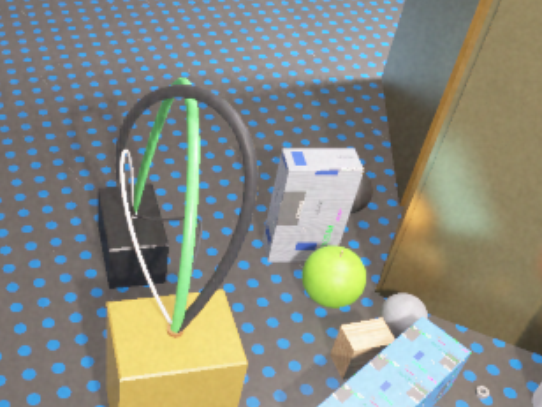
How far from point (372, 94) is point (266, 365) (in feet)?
2.13

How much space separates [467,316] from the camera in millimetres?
909

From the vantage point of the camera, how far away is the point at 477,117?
0.75 metres

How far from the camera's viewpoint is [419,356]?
0.78 meters

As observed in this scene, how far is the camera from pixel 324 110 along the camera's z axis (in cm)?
124.8

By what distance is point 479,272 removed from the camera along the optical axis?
33.94 inches

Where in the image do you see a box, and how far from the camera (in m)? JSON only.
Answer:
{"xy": [310, 201], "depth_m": 0.887}

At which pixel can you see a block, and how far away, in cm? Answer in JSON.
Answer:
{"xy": [359, 346], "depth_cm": 79.6}

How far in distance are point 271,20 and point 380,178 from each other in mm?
512

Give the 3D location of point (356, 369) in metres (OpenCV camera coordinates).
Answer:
(0.097, 0.191, 0.821)

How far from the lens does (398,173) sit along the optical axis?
111.4 cm

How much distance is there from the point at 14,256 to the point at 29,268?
30mm

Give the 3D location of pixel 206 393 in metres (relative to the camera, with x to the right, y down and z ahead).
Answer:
(-0.061, 0.180, 0.653)

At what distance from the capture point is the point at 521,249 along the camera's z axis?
0.82 meters

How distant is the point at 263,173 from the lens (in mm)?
1090

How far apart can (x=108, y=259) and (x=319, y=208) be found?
27.3cm
